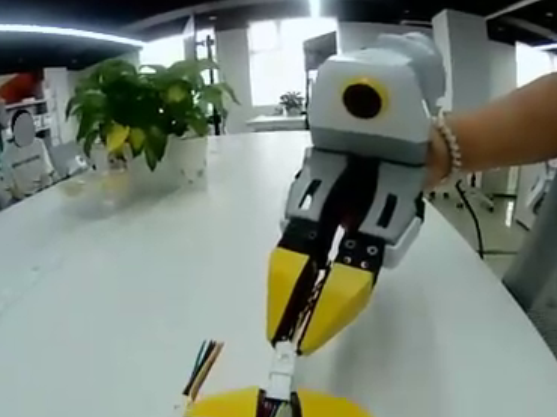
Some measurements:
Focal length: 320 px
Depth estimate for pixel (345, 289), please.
approximately 14.4 cm
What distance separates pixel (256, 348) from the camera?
approximately 22.4 cm
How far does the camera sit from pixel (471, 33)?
approximately 378.8 cm
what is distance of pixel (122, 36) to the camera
approximately 484.8 cm
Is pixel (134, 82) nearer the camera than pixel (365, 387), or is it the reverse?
pixel (365, 387)
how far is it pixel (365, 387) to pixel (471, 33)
approximately 553.7 cm
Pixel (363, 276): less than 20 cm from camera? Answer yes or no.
yes
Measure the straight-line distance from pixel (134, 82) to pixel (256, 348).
approximately 56.9 cm
